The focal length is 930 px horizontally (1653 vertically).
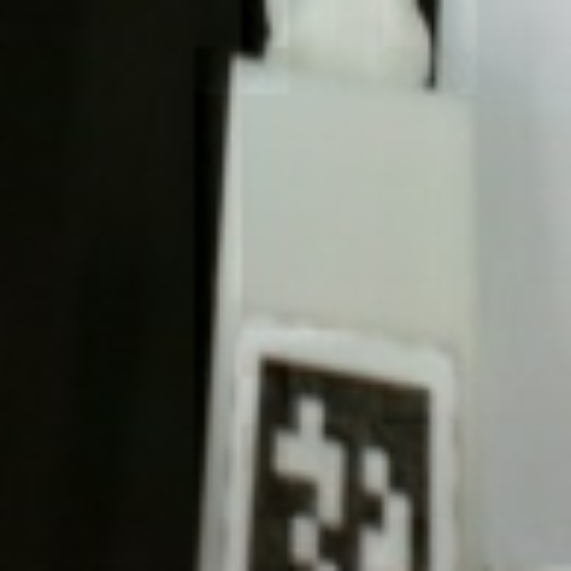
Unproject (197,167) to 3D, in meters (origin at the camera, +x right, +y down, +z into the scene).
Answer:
(-0.014, -0.010, 0.147)

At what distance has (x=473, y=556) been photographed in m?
0.103

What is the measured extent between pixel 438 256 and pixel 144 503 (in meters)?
0.048

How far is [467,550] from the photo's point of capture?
10.3 cm

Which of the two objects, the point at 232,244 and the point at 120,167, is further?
the point at 120,167

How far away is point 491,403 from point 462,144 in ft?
0.106

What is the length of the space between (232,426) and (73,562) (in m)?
0.036

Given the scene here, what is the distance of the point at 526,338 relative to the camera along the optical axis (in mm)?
142

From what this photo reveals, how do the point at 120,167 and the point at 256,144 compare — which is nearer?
the point at 256,144

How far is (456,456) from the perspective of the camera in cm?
10.6

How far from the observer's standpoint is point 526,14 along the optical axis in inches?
6.17

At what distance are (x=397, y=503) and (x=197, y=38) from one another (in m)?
0.066

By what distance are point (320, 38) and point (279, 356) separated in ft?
0.095

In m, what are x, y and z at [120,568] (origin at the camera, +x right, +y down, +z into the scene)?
(-0.023, 0.022, 0.131)

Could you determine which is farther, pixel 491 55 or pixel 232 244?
pixel 491 55

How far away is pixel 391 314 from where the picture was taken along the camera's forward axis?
0.110 meters

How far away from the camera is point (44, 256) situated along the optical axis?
0.142m

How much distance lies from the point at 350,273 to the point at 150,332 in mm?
40

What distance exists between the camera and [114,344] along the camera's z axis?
0.139m

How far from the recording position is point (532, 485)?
13.7 cm

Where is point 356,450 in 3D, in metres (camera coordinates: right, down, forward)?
(0.008, 0.010, 0.106)
